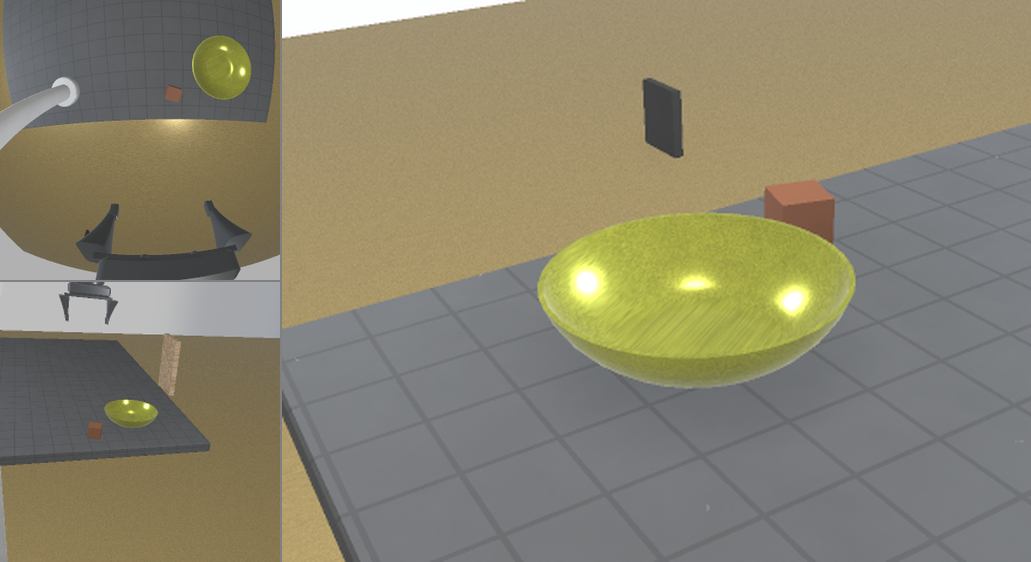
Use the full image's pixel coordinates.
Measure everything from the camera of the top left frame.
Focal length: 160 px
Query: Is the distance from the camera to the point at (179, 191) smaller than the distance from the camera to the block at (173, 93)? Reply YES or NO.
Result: NO
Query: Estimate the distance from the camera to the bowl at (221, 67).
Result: approximately 37 cm
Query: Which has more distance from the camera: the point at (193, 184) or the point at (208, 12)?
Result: the point at (193, 184)
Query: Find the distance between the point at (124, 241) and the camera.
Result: approximately 212 cm
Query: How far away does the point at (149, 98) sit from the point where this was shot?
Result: approximately 43 cm
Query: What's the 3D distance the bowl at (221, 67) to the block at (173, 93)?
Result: approximately 16 cm
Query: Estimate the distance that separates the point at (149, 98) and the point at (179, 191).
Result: approximately 136 cm
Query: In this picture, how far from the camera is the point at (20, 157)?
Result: approximately 155 cm
